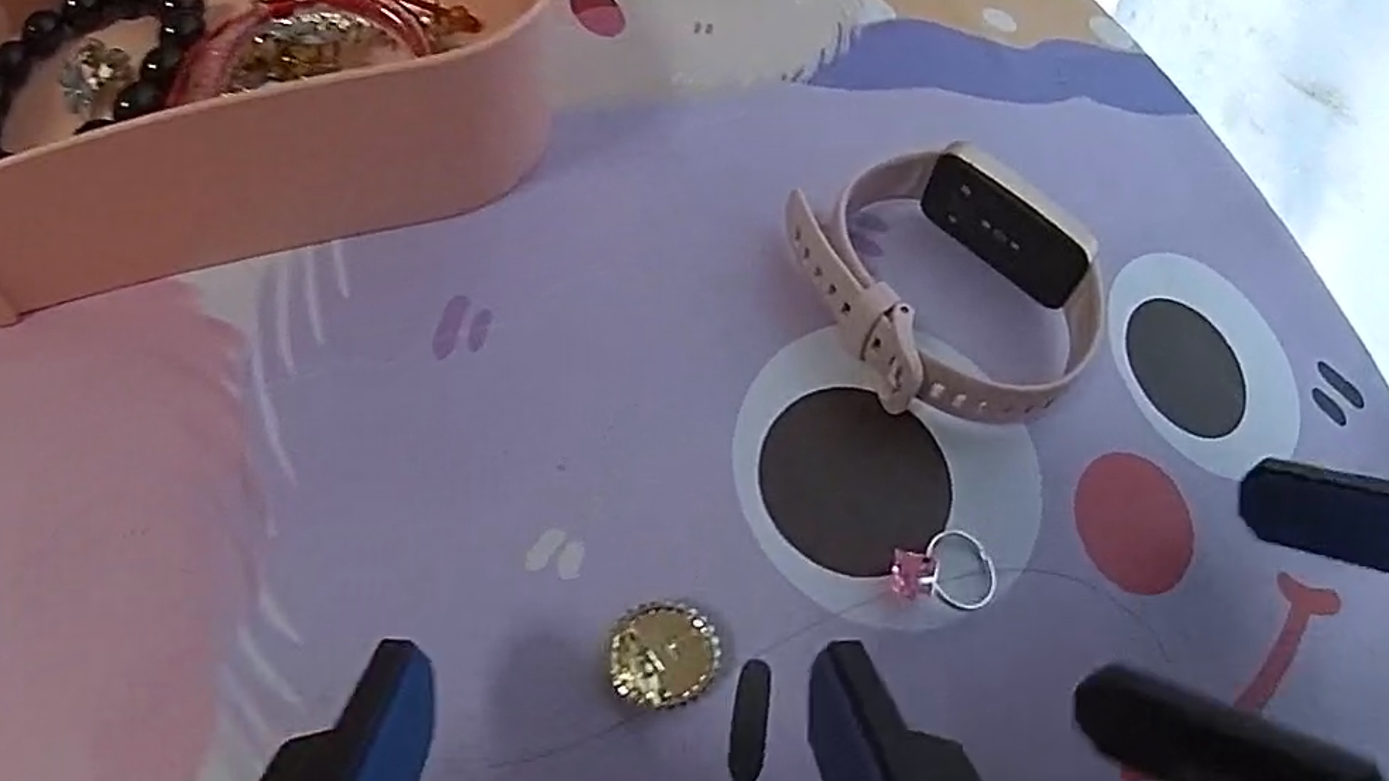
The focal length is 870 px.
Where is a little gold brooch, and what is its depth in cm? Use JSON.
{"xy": [662, 653], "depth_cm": 14.7}
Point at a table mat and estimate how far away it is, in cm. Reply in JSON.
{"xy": [366, 410], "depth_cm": 17.0}
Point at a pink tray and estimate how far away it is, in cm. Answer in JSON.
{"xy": [225, 198], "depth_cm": 16.7}
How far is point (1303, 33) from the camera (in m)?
0.185
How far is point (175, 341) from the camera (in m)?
0.175
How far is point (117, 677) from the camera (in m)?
0.140
